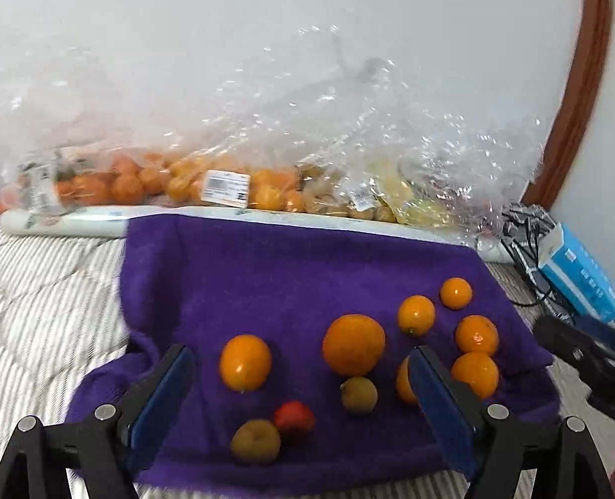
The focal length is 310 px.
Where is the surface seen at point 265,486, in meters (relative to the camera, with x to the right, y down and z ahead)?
(-0.021, 0.118, 0.118)

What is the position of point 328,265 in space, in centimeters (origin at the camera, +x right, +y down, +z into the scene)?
(1.9, 1.5, 28.8)

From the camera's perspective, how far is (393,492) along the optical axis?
0.471 ft

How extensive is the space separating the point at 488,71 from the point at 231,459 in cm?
59.4

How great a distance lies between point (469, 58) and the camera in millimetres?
365

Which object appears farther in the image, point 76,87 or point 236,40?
point 236,40

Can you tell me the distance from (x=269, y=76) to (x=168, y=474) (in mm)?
367

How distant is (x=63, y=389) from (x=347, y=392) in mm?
201

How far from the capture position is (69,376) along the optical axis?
0.156 m

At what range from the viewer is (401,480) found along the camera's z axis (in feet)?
0.492

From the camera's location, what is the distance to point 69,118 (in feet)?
0.703

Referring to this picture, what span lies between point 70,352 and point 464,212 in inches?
16.65

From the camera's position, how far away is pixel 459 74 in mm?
382

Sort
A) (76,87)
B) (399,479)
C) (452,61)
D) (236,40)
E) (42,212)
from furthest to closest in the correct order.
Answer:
(452,61)
(236,40)
(42,212)
(76,87)
(399,479)

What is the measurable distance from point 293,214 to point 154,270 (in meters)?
0.149

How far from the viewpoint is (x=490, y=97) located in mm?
413

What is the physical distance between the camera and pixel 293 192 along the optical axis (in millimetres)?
350

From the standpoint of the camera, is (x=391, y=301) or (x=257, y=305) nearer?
(x=257, y=305)

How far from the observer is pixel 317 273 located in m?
0.281

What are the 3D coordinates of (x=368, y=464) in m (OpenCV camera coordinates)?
(0.032, 0.111, 0.128)

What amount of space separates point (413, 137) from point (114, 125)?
362mm

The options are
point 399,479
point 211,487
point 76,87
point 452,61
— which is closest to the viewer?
point 211,487

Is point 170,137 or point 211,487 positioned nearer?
point 211,487
